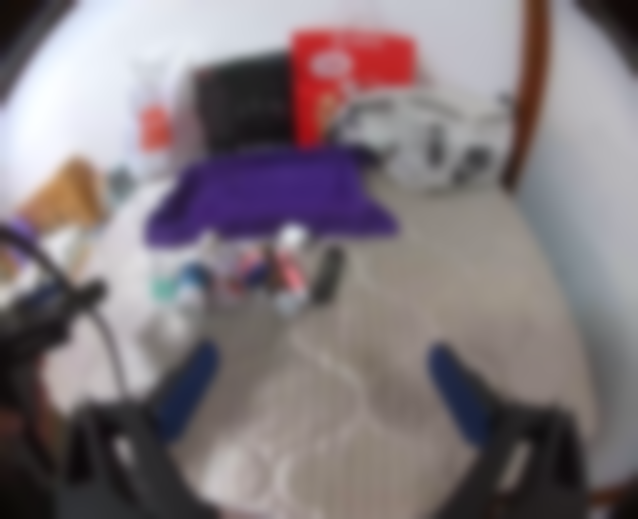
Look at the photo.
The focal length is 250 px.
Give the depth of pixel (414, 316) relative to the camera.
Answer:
approximately 25 centimetres
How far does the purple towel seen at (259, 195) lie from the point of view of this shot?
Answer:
approximately 39 centimetres
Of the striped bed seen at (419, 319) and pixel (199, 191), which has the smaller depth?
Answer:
the striped bed seen at (419, 319)
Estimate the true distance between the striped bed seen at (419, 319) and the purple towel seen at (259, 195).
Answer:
approximately 31 centimetres
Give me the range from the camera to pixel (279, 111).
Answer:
approximately 42 centimetres
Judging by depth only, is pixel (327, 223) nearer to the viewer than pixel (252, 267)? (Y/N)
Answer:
N
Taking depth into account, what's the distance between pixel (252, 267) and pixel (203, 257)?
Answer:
approximately 7 centimetres
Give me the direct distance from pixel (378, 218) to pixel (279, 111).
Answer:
approximately 32 centimetres
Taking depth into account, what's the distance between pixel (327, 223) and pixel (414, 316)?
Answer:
approximately 16 centimetres
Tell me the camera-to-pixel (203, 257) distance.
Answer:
approximately 28 centimetres
